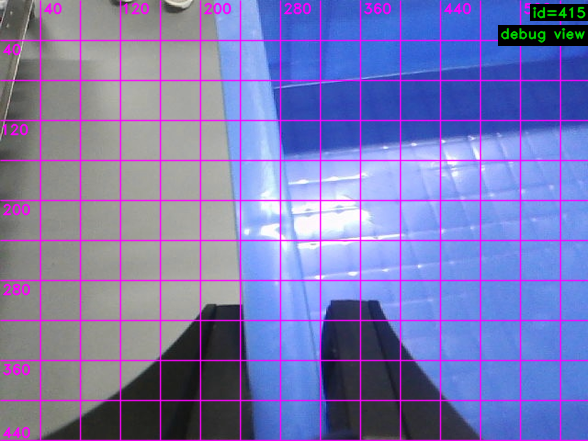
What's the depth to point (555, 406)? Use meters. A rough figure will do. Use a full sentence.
From the lens, point (555, 406) is about 0.27 metres away.

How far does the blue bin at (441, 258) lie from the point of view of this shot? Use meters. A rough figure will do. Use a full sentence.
The range from the camera to the blue bin at (441, 258) is 0.27 metres.

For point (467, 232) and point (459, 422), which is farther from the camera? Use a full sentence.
Of the two, point (467, 232) and point (459, 422), the farther is point (467, 232).

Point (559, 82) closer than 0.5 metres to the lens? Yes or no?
Yes.

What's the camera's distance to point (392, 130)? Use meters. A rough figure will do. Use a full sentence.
By my estimate, point (392, 130) is 0.31 metres from the camera.

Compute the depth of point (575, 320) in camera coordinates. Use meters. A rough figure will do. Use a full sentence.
Along the camera's viewing axis, point (575, 320) is 0.30 metres out.

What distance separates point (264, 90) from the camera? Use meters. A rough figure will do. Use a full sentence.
The distance from the camera to point (264, 90) is 0.12 metres.

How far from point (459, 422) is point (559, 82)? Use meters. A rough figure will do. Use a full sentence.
A string stretched from point (559, 82) to point (459, 422) would measure 0.34 metres.

